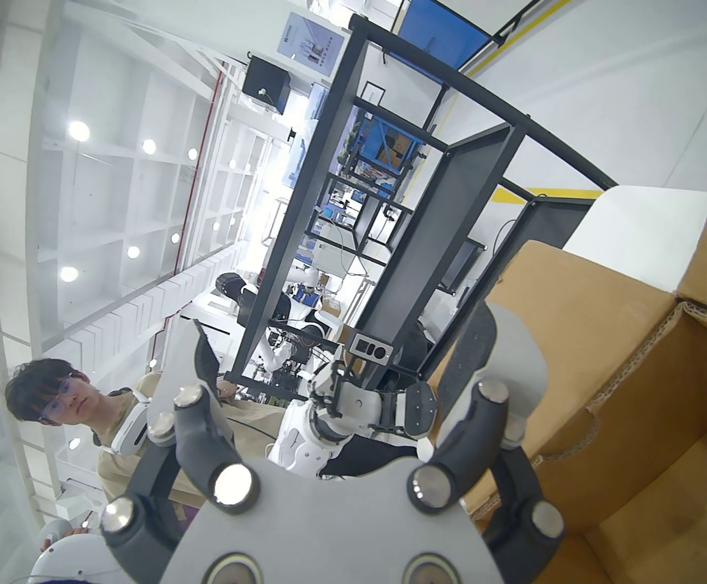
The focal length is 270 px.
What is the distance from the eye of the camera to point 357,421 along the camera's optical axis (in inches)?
11.91

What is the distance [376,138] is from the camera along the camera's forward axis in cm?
258.3

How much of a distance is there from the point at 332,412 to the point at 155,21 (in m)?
4.14

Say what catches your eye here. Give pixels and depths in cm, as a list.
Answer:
- box wall [607,387]: 16.8 cm

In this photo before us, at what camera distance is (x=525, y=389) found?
0.240 ft

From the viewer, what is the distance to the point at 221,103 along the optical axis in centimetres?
426.1

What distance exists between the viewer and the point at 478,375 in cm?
7.5

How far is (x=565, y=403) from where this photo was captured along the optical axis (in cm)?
18.3

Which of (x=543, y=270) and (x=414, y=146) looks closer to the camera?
(x=543, y=270)

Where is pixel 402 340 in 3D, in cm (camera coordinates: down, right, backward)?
(11.6, 12.8, -62.9)

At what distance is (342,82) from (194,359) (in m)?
0.49

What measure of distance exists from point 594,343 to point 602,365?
0.01 meters

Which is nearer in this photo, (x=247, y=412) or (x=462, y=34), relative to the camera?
(x=247, y=412)

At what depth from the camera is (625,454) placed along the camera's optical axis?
0.630 ft

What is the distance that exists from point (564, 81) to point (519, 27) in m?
1.28

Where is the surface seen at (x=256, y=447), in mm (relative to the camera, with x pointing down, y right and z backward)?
(487, -287, -836)

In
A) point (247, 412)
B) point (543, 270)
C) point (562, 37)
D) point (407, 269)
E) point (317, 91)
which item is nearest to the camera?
point (543, 270)

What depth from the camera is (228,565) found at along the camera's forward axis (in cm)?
4.3
